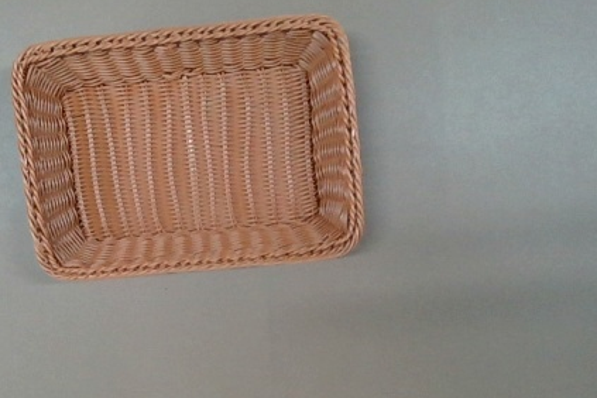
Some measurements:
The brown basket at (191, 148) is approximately 9.6 inches in width.
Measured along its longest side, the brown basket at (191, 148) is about 13.5 inches.
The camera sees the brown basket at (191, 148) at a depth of 24.2 inches.
